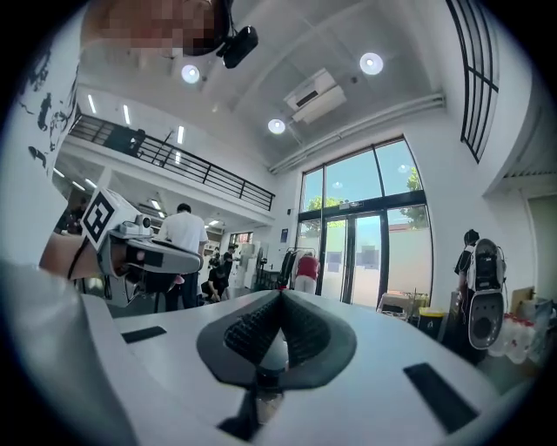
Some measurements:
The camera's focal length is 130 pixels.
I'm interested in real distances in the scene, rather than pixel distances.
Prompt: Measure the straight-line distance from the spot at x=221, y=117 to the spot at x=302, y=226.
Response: ~5.53 m

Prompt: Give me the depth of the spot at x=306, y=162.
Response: ~4.91 m

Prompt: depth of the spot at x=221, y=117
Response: ~4.17 m

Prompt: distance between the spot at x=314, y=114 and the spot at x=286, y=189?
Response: ~3.03 m

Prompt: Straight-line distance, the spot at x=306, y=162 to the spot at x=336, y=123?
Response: ~1.84 m

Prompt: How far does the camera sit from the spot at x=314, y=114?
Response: ~3.48 m

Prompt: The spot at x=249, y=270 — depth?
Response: ~5.15 m

